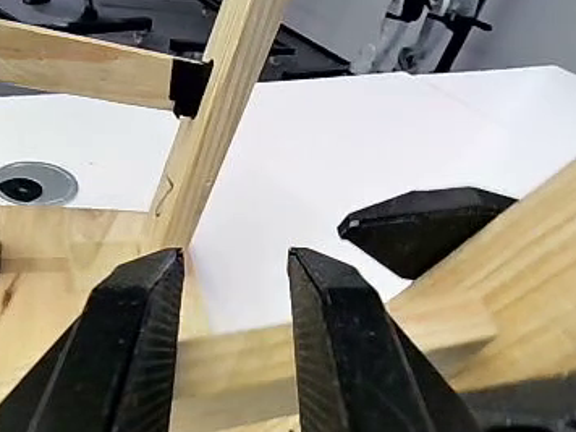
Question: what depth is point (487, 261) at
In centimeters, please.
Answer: 10.9 cm

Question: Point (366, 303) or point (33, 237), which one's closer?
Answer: Point (366, 303)

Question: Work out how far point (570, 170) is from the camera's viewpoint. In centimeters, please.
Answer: 10.0 cm

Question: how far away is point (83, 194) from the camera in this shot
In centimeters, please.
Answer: 35.3 cm

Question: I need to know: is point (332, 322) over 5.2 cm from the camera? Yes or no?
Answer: Yes

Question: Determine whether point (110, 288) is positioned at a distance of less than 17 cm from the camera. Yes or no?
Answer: Yes

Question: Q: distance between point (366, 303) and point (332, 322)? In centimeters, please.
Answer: 0.8 cm

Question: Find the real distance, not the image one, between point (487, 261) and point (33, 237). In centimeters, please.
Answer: 27.9 cm

